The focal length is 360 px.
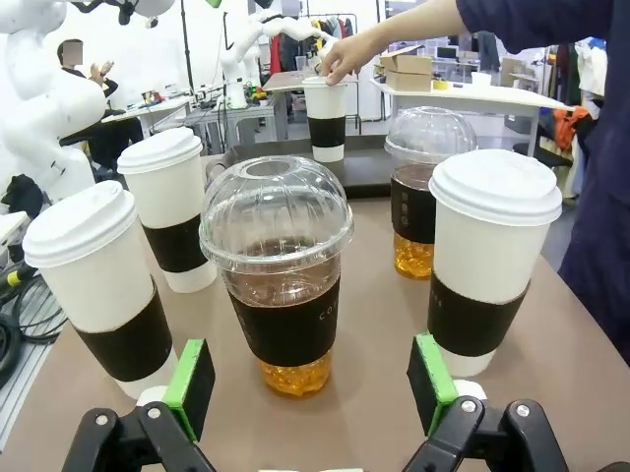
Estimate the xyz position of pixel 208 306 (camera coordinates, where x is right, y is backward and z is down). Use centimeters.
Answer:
(-11.4, -36.3, 6.5)

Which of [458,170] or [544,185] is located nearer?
[544,185]

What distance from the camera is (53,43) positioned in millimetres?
2130

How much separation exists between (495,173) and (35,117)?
2.489 feet

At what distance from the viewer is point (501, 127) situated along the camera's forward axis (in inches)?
173.70

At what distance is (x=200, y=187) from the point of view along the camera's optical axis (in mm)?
343

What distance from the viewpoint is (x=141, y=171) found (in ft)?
0.95

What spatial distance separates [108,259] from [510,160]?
265mm

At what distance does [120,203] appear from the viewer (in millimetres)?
200

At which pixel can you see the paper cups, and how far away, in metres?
(493, 285), 0.207 metres

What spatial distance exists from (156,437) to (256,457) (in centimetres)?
17.5

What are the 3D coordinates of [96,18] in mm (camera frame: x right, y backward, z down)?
(-1763, -2058, -1828)

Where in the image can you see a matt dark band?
(285, 335)

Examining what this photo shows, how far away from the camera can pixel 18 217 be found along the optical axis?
842 mm

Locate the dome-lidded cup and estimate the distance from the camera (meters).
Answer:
(276, 265), 0.172 meters

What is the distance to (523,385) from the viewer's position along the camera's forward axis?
0.811 ft

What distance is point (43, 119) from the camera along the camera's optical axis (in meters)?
0.53

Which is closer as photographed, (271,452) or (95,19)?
(271,452)

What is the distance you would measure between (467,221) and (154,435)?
0.18 m

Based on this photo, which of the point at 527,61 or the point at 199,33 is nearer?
the point at 199,33
